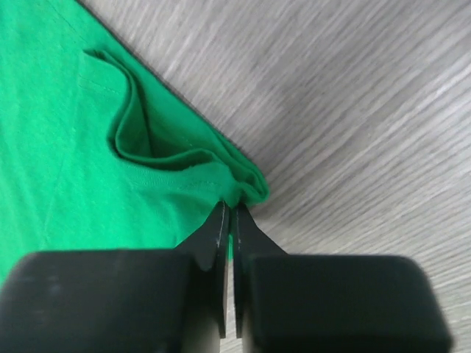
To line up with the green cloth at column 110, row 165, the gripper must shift left.
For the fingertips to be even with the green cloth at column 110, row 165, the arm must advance 1.4 in.
